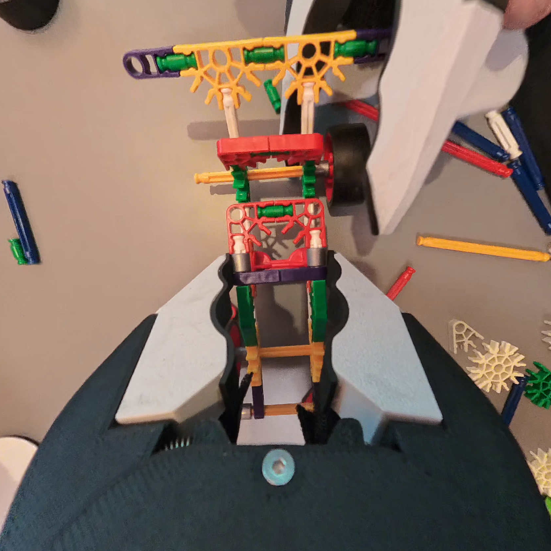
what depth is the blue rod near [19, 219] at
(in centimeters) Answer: 18.0 cm
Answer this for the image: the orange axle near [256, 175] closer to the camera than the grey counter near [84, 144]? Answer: yes
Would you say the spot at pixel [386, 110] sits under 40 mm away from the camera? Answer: no
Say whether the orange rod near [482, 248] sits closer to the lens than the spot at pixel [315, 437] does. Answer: no
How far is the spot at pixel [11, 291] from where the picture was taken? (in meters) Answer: 0.192 m
